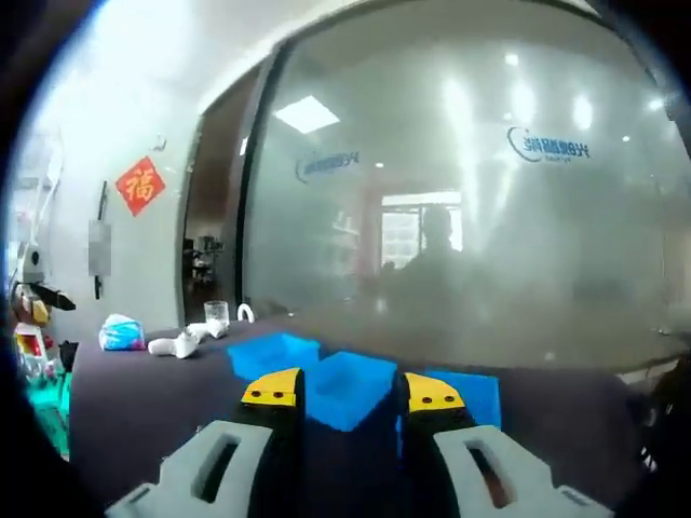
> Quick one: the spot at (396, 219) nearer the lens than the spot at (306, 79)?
yes
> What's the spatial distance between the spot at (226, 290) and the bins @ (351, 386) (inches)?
28.4 inches
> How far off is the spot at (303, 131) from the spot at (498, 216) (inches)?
26.8 inches
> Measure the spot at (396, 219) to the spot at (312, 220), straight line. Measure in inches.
10.5 inches
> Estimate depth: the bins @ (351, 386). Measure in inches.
14.8 inches
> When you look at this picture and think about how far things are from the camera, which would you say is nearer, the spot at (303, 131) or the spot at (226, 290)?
the spot at (303, 131)
